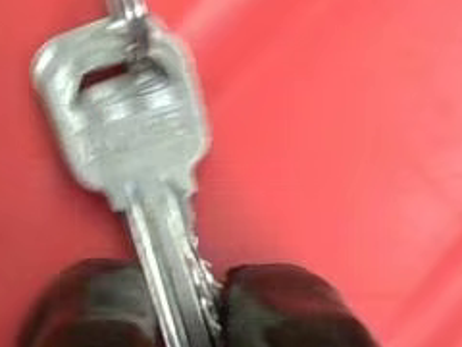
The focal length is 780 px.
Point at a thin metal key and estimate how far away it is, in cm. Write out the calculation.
Pixel: (116, 80)
Edges: (94, 190), (208, 144)
Size in pixels = sqrt((208 - 94)^2 + (190 - 144)^2) = 123 px
True size ≈ 1.6 cm
Distance from the camera = focal length * true size / size in pixels = 780 * 1.6 / 123 = 10.1 cm
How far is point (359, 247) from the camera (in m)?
0.107
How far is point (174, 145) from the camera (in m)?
0.103
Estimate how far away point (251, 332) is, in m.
0.082
